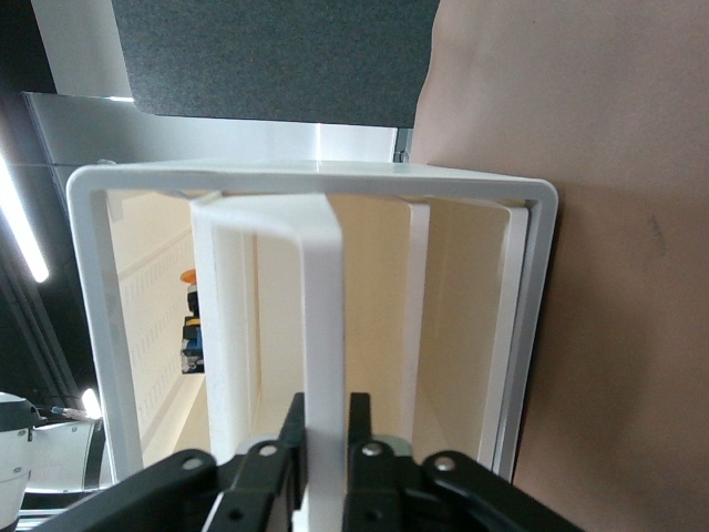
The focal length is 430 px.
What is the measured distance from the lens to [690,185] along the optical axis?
0.596 ft

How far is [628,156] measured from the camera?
21.8 cm

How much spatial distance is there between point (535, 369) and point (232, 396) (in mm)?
207

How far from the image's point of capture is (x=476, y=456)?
344 mm

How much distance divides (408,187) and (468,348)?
0.598ft

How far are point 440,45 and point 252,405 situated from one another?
48.8cm

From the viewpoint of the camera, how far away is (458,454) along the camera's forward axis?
0.113 metres

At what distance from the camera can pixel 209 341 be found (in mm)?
265

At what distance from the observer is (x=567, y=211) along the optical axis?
0.270 metres

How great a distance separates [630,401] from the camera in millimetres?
212

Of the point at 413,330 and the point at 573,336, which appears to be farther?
the point at 413,330

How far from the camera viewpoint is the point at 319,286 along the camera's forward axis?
136 millimetres

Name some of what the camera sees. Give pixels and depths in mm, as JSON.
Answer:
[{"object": "thin white handle", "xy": [326, 333], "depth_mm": 136}]

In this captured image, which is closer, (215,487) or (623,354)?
(215,487)

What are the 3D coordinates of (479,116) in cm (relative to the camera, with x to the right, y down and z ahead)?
(11.8, -14.9, 41.6)

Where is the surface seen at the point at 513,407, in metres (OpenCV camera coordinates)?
(0.115, 0.101, 0.316)

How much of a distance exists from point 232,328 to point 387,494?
0.200 metres

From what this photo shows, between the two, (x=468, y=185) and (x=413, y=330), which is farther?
(x=413, y=330)
